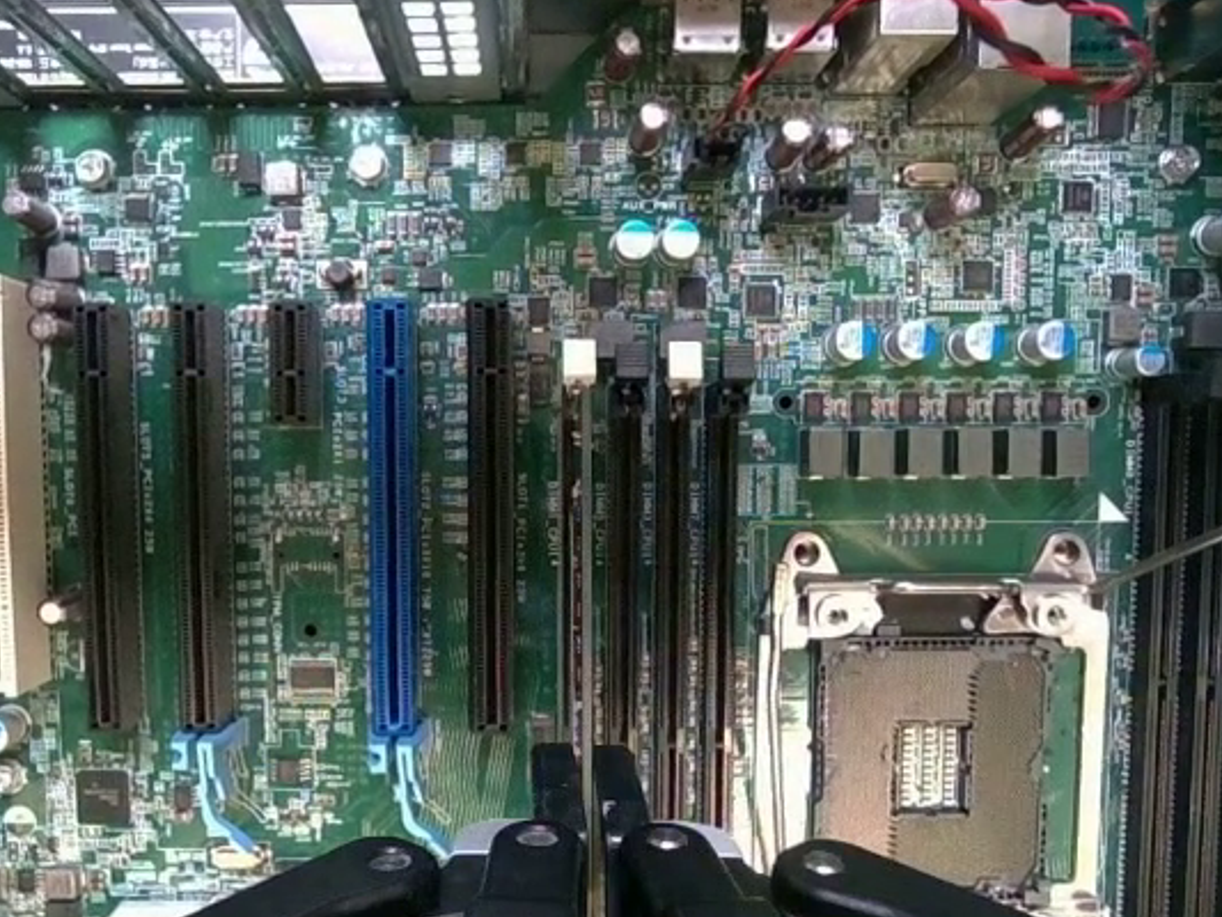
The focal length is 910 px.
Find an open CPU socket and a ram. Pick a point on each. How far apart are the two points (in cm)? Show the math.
Open CPU socket: pixel (925, 734), depth ≈ 19.5 cm
Ram: pixel (581, 553), depth ≈ 18.9 cm
Difference across the image ≈ 8.5 cm
Depth difference = 19.5 − 18.9 = 0.6 cm
Distance = √(difference across the image² + depth difference²) = √(8.5² + 0.6²) = 8.5 cm
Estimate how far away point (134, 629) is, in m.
0.195
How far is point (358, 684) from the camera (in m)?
0.198
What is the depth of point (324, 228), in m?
0.192
